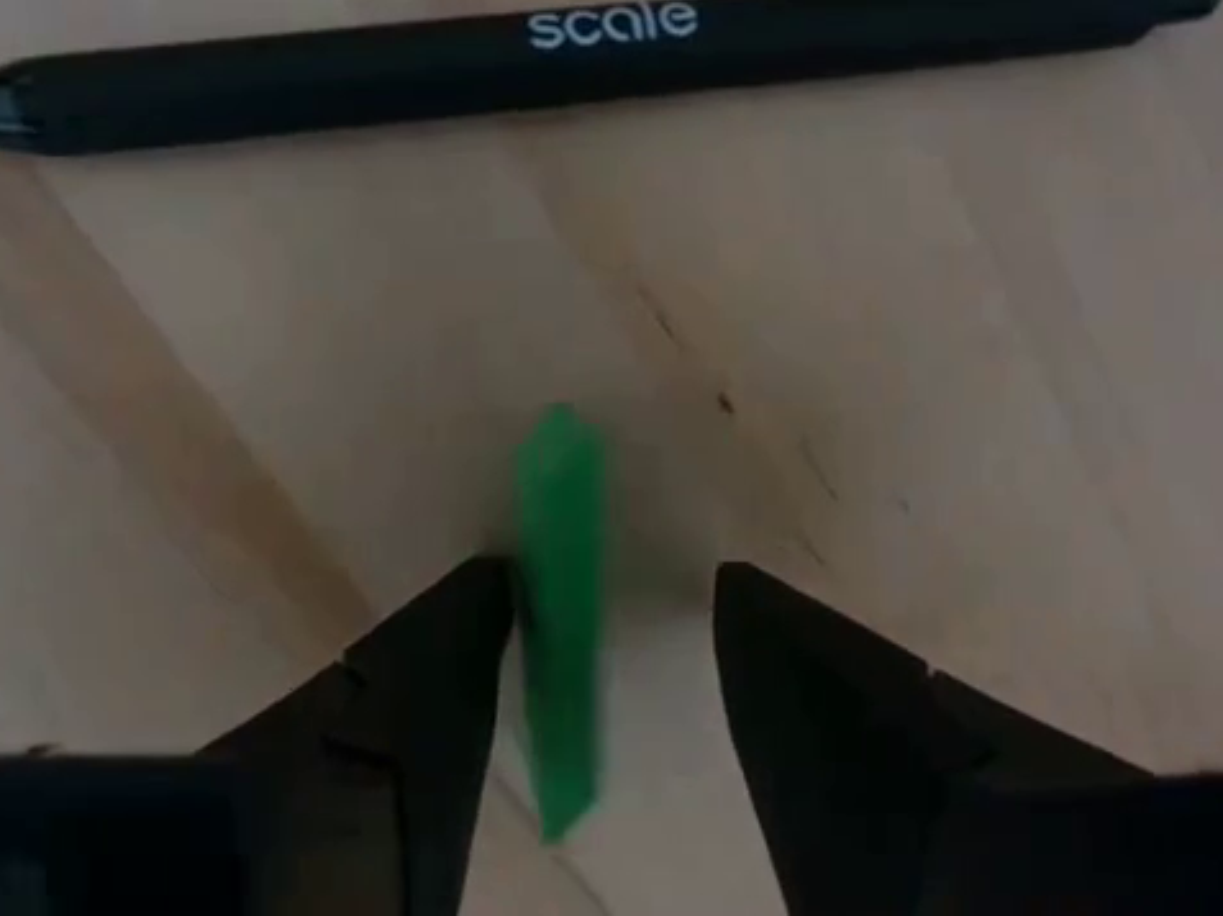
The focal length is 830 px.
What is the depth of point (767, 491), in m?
0.107
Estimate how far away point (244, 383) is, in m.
0.095
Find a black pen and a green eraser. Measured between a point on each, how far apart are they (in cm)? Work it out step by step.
Black pen: pixel (257, 85), depth ≈ 8.4 cm
Green eraser: pixel (565, 452), depth ≈ 9.7 cm
Gap in the image plane ≈ 4.9 cm
Depth gap = 9.7 - 8.4 = 1.3 cm
Total distance = √(gap in the image plane² + depth gap²) = √(4.9² + 1.3²) = 5.1 cm
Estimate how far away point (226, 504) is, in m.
0.098
